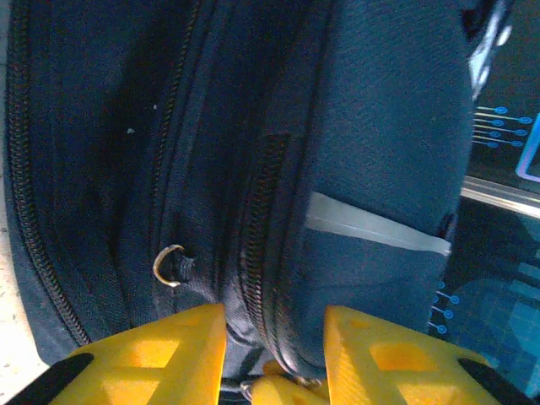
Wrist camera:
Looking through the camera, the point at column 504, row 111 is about 574 millimetres away.
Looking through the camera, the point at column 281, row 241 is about 93 millimetres away.
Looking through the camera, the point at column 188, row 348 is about 67 millimetres away.
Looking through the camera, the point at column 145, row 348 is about 71 millimetres away.
